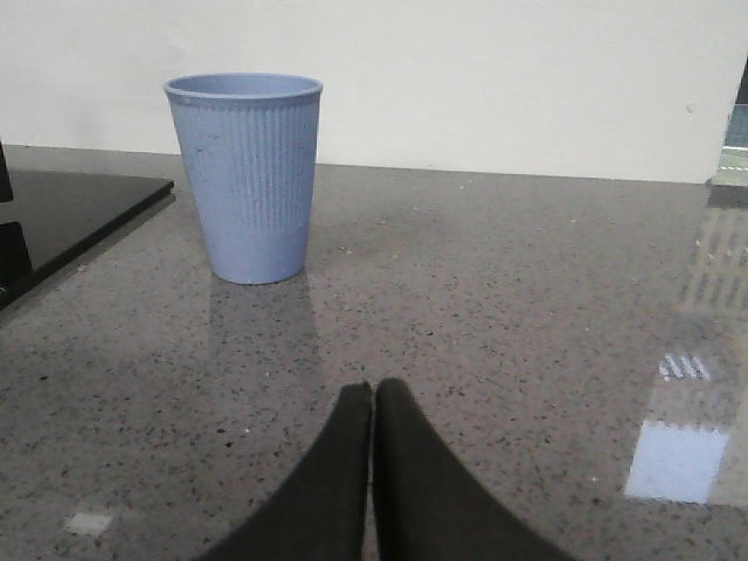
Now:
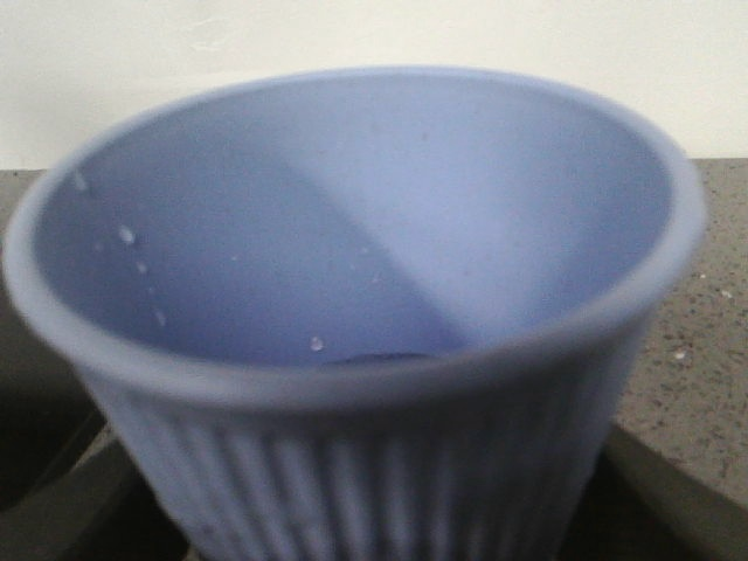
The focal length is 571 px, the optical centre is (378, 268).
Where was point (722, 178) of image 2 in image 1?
[448, 175]
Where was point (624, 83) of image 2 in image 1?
[403, 124]
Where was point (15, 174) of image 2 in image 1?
[28, 146]
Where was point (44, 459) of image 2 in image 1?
[93, 233]
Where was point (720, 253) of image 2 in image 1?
[428, 199]
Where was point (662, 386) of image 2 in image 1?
[375, 230]
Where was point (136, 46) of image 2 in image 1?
[129, 74]
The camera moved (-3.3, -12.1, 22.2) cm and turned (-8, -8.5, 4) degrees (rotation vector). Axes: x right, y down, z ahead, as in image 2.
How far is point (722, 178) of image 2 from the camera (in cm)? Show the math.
In image 1: (448, 175)
Lens distortion: small
Corrected for the turn = (448, 175) rotated by (8, 8.5, -4) degrees = (530, 78)
Disparity in x = 530 - 722 = -192 px
Pixels from centre = 530 - 378 = 152 px
Depth = (focal length * move right - pixels from centre * move ahead) / disparity = (571 * (-3.3) - 152 * 22.2) / (-192) = (-1884.3 - 3374.4) / (-192) = -5258.7 / (-192) = 27.4 cm
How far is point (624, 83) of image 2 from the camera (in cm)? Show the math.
In image 1: (403, 124)
Lens distortion: small
Corrected for the turn = (403, 124) rotated by (8, 8.5, -4) degrees = (479, 28)
Disparity in x = 479 - 624 = -145 px
Pixels from centre = 479 - 378 = 101 px
Depth = (focal length * move right - pixels from centre * move ahead) / disparity = (571 * (-3.3) - 101 * 22.2) / (-145) = (-1884.3 - 2242.2) / (-145) = -4126.5 / (-145) = 28.5 cm
